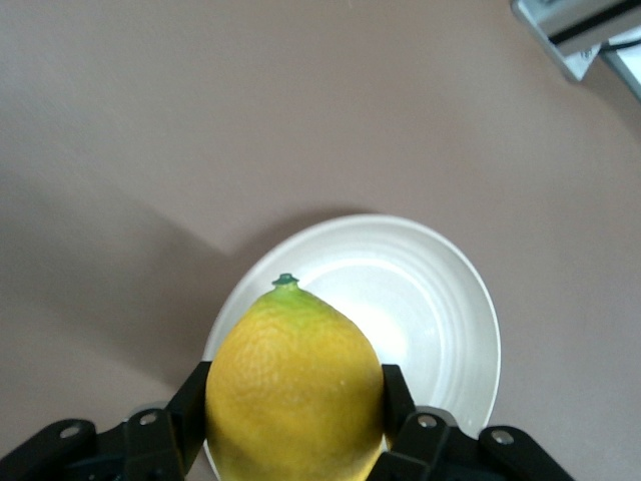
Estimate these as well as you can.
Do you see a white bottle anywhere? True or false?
false
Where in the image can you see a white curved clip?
This photo doesn't show any white curved clip.
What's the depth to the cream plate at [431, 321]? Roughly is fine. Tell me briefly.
Close to 27 cm.
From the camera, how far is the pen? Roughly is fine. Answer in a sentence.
I can't spot any pen.
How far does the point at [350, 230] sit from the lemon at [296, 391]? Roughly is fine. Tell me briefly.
Approximately 12 cm.
